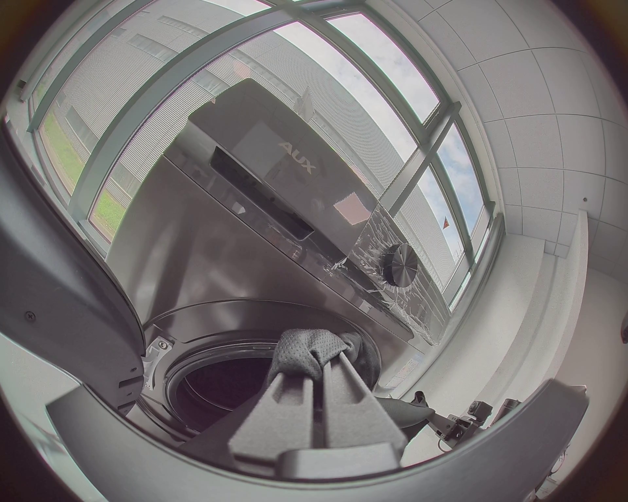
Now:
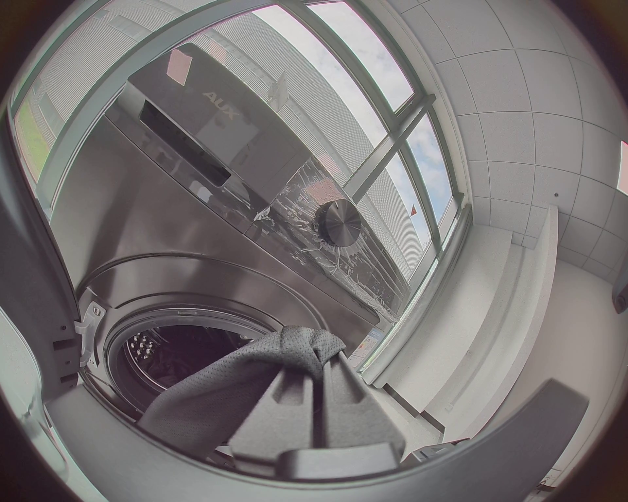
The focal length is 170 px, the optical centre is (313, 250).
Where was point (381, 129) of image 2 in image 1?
[409, 140]
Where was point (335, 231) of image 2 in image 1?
[397, 274]
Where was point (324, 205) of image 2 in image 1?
[387, 250]
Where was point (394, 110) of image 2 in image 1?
[422, 121]
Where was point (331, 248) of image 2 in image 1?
[392, 288]
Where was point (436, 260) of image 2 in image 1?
[468, 273]
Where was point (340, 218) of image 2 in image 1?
[402, 262]
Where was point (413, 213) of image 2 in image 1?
[445, 226]
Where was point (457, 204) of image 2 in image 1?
[489, 214]
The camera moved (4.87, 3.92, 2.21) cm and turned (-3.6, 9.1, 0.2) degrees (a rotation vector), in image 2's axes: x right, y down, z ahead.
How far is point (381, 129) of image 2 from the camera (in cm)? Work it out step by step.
In image 1: (409, 140)
Lens distortion: too large to triangulate
Depth by eye ≈ 111.7 cm
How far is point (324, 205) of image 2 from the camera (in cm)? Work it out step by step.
In image 1: (387, 250)
Lens distortion: small
With the camera's turn undone = (387, 250) rotated by (3.6, -9.1, -0.2) degrees = (357, 239)
Parallax in y = 239 - 205 = 34 px
Pixels from centre = 239 - 250 = -11 px
Depth = (focal length * move down - pixels from centre * move ahead) / parallax = (170 * 3.92 - (-11) * 2.21) / 34 = (666.4 - (-24.31)) / 34 = 690.71 / 34 = 20.3 cm
